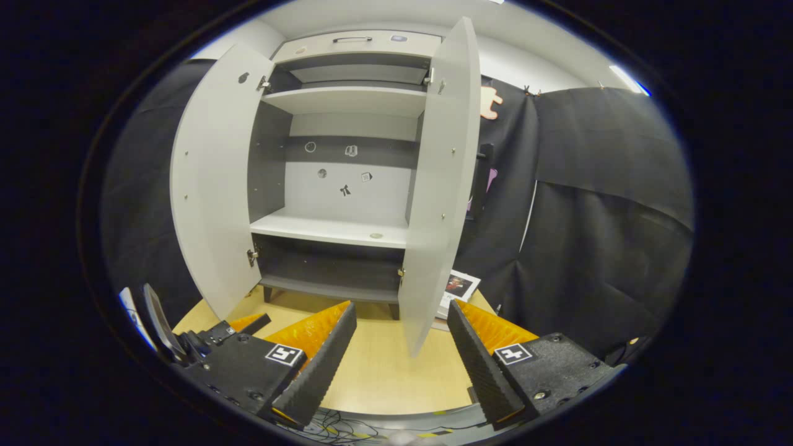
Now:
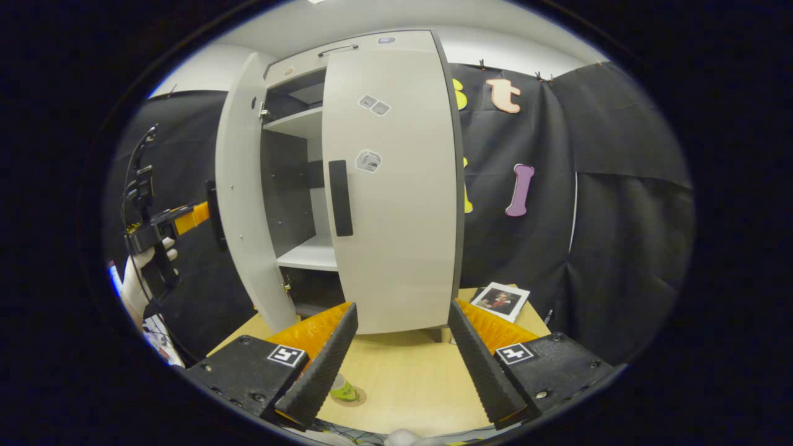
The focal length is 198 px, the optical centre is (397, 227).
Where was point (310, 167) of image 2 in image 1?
[291, 141]
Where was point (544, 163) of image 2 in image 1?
[508, 168]
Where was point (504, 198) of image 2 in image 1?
hidden
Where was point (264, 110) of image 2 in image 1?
[266, 82]
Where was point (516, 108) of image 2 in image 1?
[494, 115]
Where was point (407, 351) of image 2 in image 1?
[365, 326]
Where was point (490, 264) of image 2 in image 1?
hidden
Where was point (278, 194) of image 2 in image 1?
[259, 164]
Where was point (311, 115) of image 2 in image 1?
[310, 93]
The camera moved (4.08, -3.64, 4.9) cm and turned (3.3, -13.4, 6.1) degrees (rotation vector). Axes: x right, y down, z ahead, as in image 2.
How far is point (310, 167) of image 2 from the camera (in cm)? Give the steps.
In image 1: (291, 141)
Lens distortion: too large to triangulate
Depth ≈ 62.1 cm
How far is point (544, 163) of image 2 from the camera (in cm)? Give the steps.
In image 1: (508, 168)
Lens distortion: too large to triangulate
Depth ≈ 78.3 cm
